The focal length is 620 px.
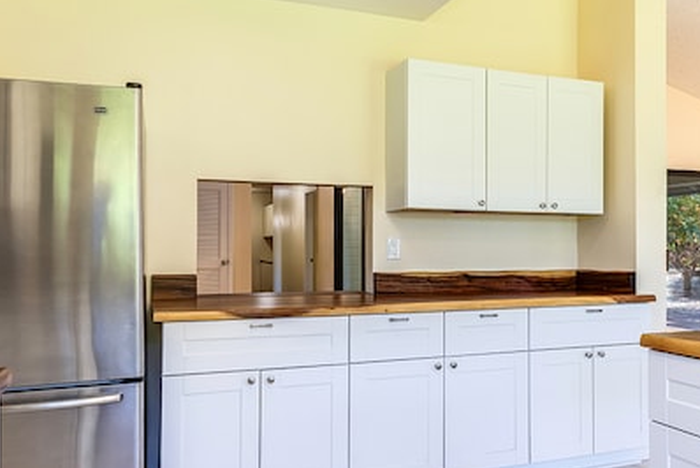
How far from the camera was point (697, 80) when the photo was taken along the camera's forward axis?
5.37 m

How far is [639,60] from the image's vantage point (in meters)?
3.22

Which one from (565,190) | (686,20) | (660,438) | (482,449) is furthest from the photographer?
(686,20)

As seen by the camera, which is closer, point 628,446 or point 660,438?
point 660,438

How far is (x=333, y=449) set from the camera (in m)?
2.59

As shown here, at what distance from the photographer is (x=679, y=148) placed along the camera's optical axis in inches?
224

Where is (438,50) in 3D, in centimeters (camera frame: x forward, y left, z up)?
(345, -50, 102)

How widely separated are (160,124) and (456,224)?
1.60m

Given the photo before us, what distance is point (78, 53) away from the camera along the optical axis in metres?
2.95

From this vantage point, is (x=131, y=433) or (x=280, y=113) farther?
(x=280, y=113)

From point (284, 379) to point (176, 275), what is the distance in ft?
2.66

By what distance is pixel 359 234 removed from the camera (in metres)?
3.33

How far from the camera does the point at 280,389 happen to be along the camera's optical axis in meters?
2.54

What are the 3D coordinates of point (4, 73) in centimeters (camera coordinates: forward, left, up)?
(287, 147, 69)

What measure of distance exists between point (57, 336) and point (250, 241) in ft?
3.63

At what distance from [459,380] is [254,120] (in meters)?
1.61

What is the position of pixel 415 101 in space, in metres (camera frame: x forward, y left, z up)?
(3.06, -0.33, 0.65)

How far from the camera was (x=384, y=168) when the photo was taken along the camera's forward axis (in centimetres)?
334

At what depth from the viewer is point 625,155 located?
3.29 m

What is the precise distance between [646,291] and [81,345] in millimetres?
2671

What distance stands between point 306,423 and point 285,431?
3.6 inches

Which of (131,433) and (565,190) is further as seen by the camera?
(565,190)

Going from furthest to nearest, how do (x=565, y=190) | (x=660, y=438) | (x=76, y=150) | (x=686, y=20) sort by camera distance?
(x=686, y=20) → (x=565, y=190) → (x=76, y=150) → (x=660, y=438)
